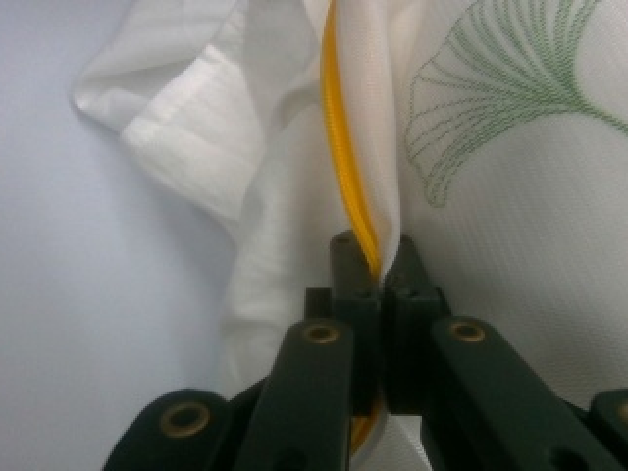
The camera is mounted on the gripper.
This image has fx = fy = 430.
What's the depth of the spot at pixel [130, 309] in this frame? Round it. 15 centimetres
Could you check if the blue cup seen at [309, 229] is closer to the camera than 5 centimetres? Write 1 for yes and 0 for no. not visible
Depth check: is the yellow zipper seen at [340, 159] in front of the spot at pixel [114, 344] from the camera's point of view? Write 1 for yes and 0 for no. 1
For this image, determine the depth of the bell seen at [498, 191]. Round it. not found
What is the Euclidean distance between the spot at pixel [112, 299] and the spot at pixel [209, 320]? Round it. 3 centimetres
